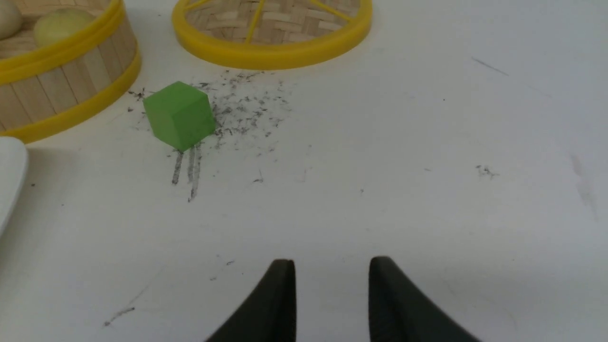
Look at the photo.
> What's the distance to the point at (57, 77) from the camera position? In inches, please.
approximately 13.0in
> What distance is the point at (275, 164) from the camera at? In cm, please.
approximately 31.9cm
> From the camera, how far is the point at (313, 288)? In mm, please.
approximately 242mm
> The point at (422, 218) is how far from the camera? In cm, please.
approximately 27.9cm
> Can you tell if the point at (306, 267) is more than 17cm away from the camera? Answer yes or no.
yes
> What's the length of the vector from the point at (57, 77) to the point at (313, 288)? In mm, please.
approximately 255mm
